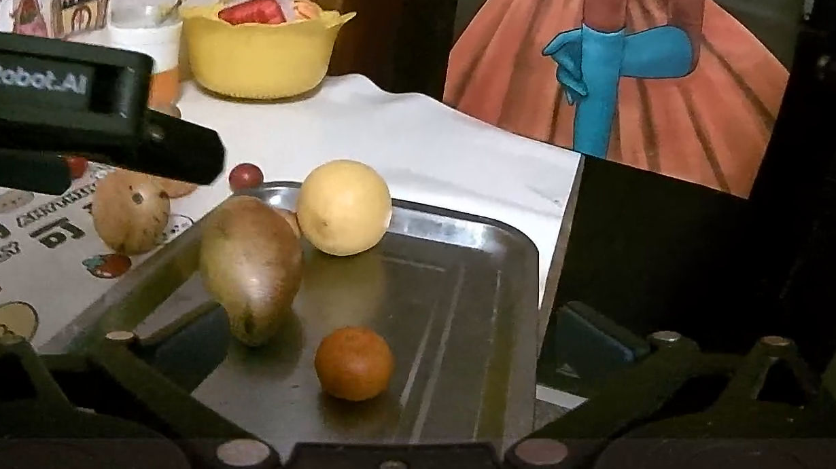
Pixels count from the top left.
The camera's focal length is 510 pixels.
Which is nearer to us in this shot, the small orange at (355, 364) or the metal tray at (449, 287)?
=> The small orange.
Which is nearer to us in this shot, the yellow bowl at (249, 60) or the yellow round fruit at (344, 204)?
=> The yellow round fruit.
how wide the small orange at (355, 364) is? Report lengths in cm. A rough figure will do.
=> About 3 centimeters across.
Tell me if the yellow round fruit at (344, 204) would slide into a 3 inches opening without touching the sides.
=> yes
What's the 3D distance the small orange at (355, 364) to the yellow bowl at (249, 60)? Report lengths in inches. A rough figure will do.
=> Straight line: 16 inches.
